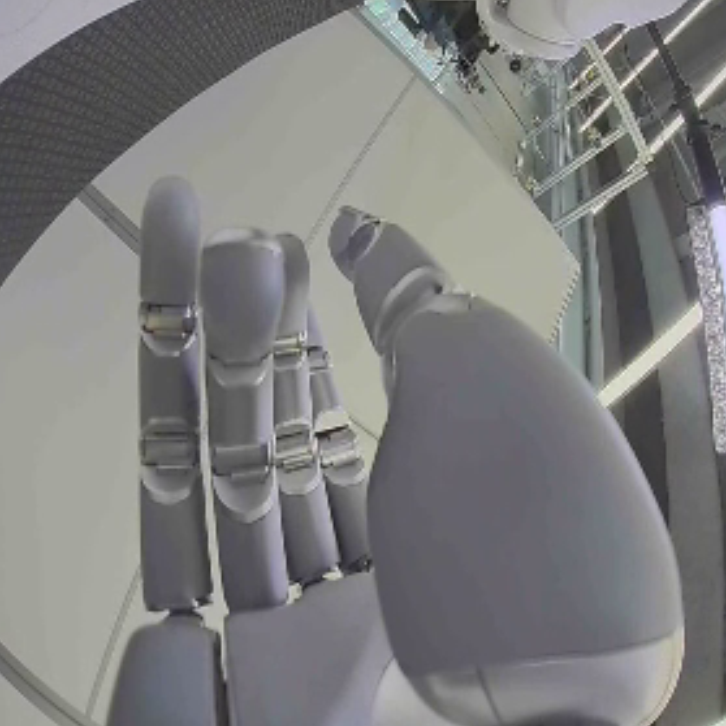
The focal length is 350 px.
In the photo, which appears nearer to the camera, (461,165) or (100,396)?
(100,396)

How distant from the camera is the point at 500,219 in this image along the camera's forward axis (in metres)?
1.214

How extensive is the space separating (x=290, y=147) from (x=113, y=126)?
0.876 meters

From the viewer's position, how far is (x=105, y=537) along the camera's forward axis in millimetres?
810

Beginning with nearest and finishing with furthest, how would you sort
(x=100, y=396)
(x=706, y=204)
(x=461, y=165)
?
(x=706, y=204) < (x=100, y=396) < (x=461, y=165)

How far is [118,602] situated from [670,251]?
326.8 cm

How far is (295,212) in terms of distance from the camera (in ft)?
3.415

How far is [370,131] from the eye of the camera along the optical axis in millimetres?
1086

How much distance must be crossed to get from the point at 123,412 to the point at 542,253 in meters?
1.523

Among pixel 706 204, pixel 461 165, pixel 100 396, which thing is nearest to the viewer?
pixel 706 204

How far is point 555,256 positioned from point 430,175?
0.604 metres

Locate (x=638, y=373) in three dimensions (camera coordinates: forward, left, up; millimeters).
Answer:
(1281, -1250, -40)

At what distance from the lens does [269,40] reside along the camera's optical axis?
15.09 inches

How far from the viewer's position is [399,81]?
3.614 feet

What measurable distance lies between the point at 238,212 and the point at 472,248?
0.797 metres

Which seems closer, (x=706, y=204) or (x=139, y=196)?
(x=706, y=204)

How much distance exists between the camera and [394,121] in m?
1.103

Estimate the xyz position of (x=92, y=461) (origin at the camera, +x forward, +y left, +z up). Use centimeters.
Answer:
(81.5, 76.2, -21.7)

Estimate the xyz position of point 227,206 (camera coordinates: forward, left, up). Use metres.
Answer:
(0.988, 0.415, 0.374)

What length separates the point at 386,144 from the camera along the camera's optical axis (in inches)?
43.32

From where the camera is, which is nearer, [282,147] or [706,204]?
[706,204]

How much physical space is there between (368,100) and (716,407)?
1.190 m

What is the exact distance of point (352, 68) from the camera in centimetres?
105.9
